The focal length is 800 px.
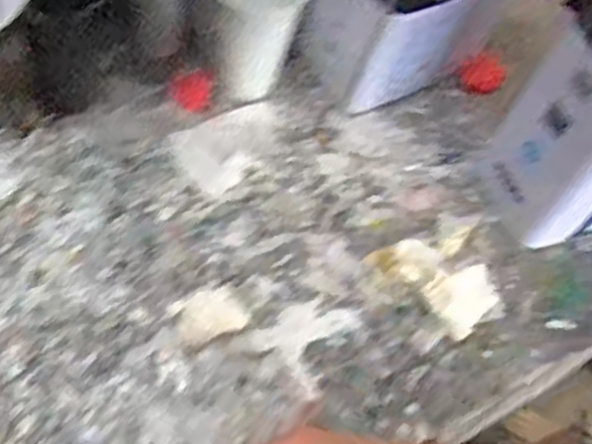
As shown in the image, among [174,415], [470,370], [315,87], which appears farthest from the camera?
[315,87]

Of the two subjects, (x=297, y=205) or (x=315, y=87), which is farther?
(x=315, y=87)

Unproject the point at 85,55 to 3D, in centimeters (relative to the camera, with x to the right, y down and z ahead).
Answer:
(-21.0, -16.5, 77.1)

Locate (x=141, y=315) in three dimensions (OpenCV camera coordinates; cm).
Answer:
(-13.2, 8.0, 67.2)

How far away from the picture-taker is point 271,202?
76.2cm

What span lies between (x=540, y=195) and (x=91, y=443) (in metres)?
0.45

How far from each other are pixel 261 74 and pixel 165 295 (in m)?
0.25

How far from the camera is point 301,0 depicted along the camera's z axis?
0.76 m

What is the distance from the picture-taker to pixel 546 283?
0.79 meters

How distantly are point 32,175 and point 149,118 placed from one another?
132mm

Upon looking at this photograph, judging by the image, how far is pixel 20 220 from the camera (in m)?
0.71

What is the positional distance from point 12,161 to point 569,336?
52.2 centimetres

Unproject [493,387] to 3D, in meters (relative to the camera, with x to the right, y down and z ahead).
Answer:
(0.158, 0.136, 0.712)

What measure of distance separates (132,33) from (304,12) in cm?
16.6

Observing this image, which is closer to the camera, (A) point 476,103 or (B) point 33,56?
(B) point 33,56

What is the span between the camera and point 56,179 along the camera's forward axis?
0.72m

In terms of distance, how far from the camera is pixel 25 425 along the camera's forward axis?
60.2cm

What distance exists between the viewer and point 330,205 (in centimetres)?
76.8

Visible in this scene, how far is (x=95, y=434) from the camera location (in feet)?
2.04

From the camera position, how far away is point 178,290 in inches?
27.40

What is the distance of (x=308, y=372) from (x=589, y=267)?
30.1cm

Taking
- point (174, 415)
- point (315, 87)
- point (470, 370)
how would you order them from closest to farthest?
point (174, 415) → point (470, 370) → point (315, 87)

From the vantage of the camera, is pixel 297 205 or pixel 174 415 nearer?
pixel 174 415
